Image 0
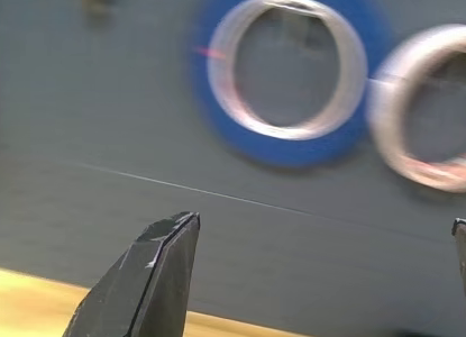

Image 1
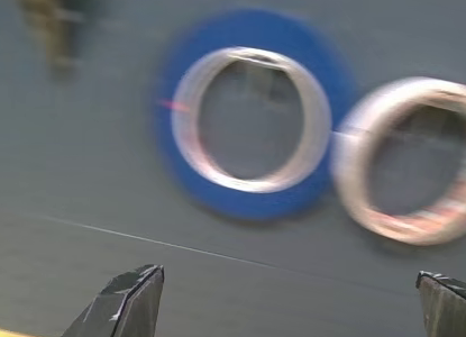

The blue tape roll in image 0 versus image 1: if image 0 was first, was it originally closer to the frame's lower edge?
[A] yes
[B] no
[B]
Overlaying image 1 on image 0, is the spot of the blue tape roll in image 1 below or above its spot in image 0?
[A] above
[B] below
[B]
